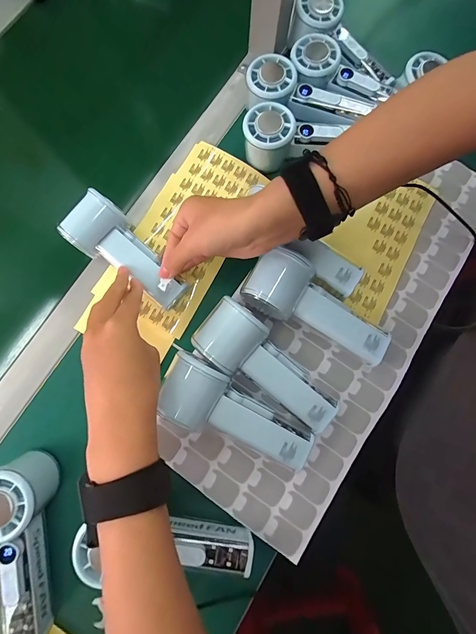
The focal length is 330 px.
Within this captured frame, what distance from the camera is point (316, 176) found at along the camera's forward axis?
0.240 meters

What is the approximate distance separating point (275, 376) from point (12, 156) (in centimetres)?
85.9

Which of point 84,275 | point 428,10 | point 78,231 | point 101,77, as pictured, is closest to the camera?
point 78,231

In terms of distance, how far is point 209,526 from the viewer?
34.0 cm

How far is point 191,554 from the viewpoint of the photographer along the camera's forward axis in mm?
316

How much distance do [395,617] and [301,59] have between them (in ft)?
4.087

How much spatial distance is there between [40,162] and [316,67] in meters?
0.757

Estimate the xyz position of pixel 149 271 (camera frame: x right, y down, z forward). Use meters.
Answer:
(-0.095, -0.050, 0.346)

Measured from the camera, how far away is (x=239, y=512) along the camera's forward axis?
13.80 inches

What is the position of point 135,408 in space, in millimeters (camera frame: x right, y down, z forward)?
(-78, 67, 256)

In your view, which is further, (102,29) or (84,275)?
(102,29)

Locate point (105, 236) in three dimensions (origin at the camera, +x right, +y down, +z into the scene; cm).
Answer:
(-14.4, -8.9, 34.5)

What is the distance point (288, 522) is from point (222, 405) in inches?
5.42

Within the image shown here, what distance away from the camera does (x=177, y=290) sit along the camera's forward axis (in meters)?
0.348

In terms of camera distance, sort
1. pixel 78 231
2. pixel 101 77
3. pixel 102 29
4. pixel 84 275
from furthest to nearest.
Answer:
pixel 101 77 → pixel 102 29 → pixel 84 275 → pixel 78 231

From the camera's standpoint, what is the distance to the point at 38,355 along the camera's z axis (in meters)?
0.366

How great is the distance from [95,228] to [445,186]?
0.408 m

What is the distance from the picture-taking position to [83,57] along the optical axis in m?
0.618

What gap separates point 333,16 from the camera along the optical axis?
1.172ft

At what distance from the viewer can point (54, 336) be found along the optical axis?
1.201 ft

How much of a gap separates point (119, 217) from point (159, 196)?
6.4cm

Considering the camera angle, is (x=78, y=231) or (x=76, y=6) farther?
(x=76, y=6)

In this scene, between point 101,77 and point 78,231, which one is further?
point 101,77
